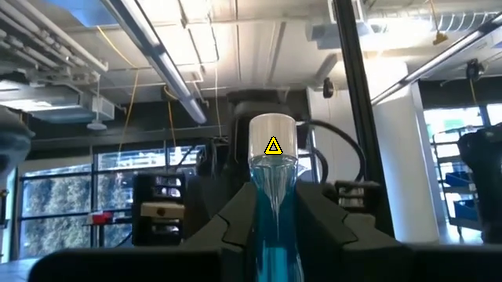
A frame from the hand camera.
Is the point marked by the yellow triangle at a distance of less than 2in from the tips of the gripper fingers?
Yes.
